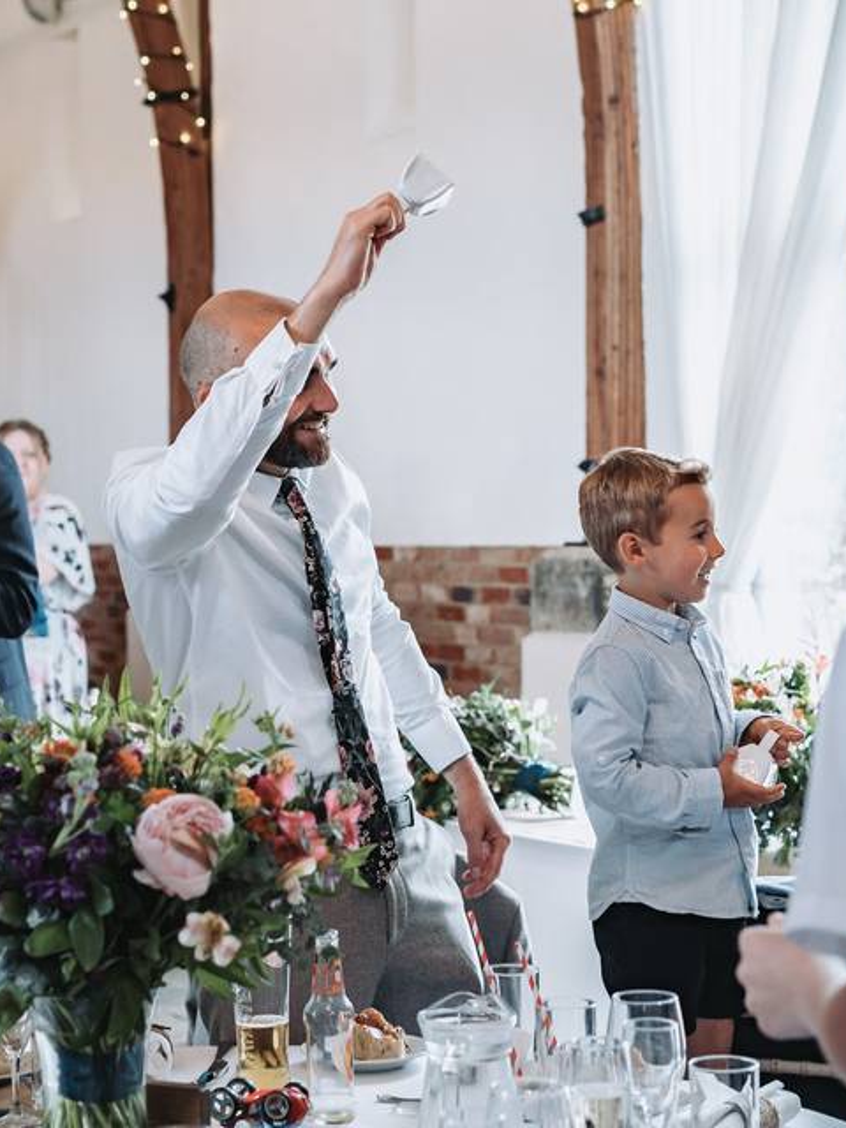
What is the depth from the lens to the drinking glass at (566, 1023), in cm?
213.1
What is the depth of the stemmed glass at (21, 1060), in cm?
223.0
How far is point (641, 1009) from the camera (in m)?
1.997
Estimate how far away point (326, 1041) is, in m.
2.250
